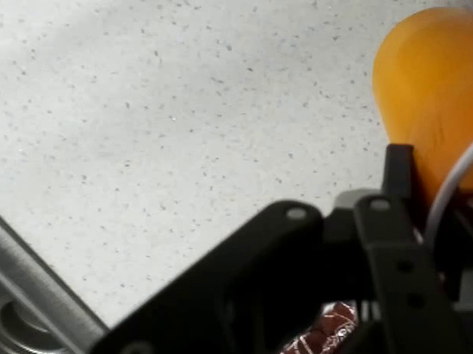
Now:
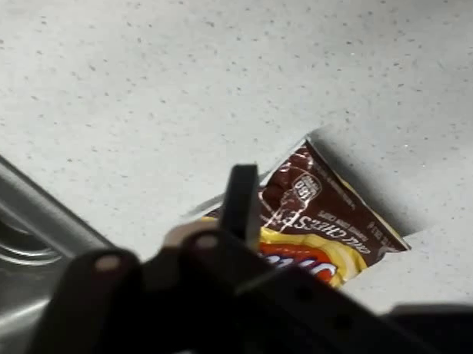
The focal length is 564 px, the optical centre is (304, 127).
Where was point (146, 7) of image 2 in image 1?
[222, 160]
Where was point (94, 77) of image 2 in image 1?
[159, 213]
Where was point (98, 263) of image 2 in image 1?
on the gripper
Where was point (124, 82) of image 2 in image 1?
[187, 220]
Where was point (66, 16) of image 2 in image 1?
[146, 160]
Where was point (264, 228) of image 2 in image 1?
out of view
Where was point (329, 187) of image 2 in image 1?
hidden
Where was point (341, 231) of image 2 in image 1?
out of view
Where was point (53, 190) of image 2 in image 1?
[95, 308]
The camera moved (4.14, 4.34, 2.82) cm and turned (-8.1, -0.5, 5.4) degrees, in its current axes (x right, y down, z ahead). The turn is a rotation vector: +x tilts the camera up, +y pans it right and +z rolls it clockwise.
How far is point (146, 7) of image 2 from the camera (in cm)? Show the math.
Same point in image 1: (222, 160)
Lens distortion: small
Corrected for the turn = (222, 160) rotated by (8.1, 0.5, -5.4) degrees = (227, 88)
Disparity in x = 227 - 146 = 81 px
Pixels from centre = 227 - 304 = -77 px
Depth = (focal length × move right - pixels from centre × move ahead) / disparity = (564 × 4.14 - (-77) × 2.82) / 81 = (2334.96 - (-217.14)) / 81 = 2552.1 / 81 = 31.5 cm
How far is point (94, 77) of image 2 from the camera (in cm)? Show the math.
Same point in image 1: (159, 213)
Lens distortion: small
Corrected for the turn = (159, 213) rotated by (8.1, 0.5, -5.4) degrees = (171, 145)
Disparity in x = 171 - 94 = 77 px
Pixels from centre = 171 - 304 = -133 px
Depth = (focal length × move right - pixels from centre × move ahead) / disparity = (564 × 4.14 - (-133) × 2.82) / 77 = (2334.96 - (-375.06)) / 77 = 2710.02 / 77 = 35.2 cm
